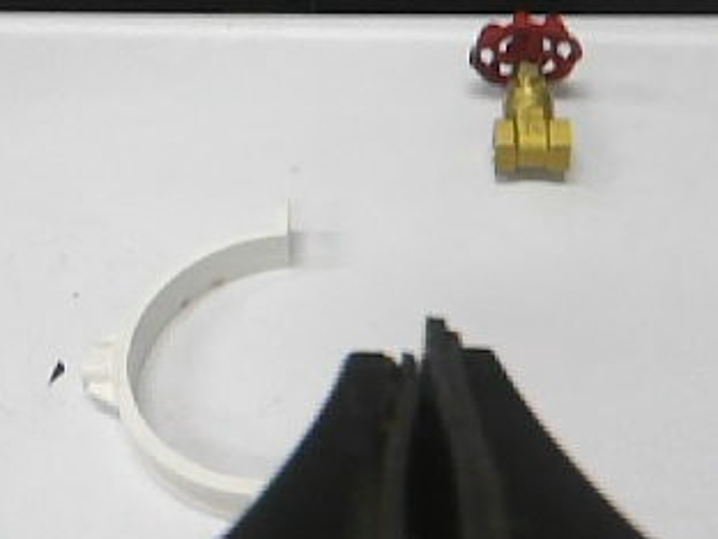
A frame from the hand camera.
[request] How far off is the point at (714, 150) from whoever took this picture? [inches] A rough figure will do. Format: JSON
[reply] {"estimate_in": 20}
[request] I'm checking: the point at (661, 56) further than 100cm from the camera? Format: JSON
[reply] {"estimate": false}
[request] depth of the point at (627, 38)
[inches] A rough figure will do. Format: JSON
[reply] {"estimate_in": 22}
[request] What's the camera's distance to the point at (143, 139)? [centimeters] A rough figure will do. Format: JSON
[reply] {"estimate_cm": 52}
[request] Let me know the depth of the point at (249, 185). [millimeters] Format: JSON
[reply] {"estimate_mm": 504}
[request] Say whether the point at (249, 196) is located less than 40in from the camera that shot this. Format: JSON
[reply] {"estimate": true}
